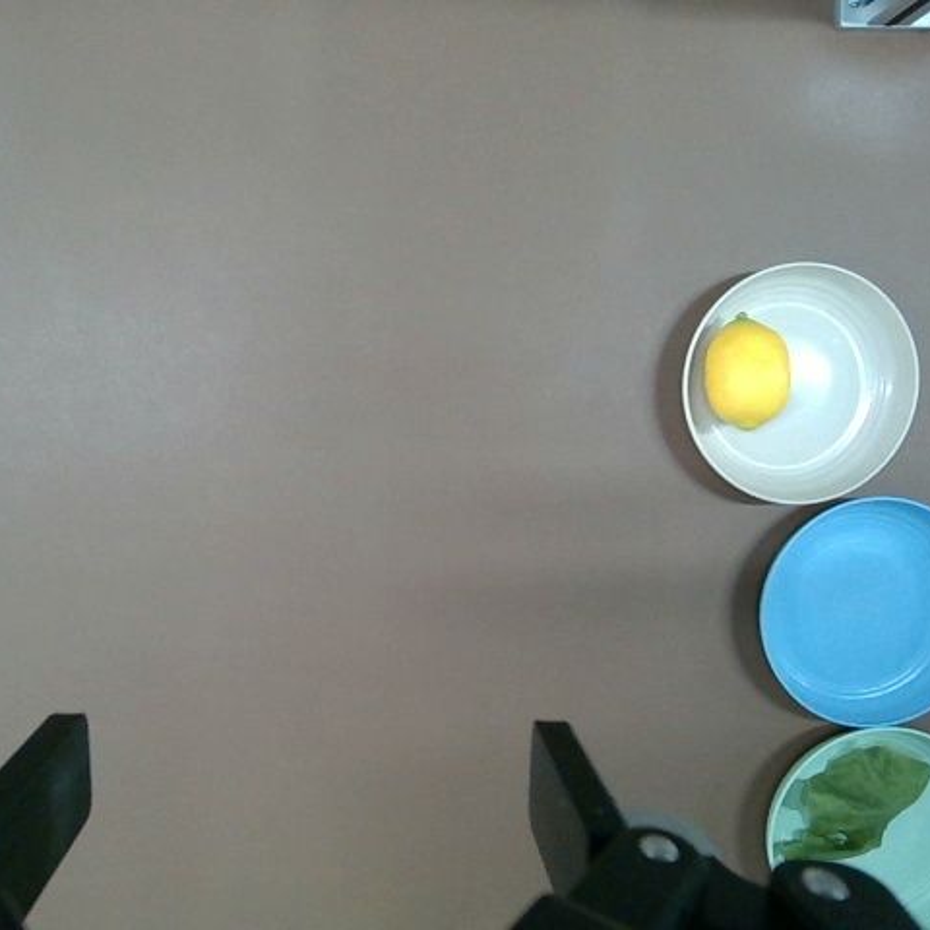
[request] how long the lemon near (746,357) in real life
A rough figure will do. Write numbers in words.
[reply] nine centimetres
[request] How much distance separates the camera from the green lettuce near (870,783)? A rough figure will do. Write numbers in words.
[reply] sixty-four centimetres
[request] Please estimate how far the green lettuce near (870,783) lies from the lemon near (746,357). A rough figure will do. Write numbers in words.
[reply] thirty-nine centimetres
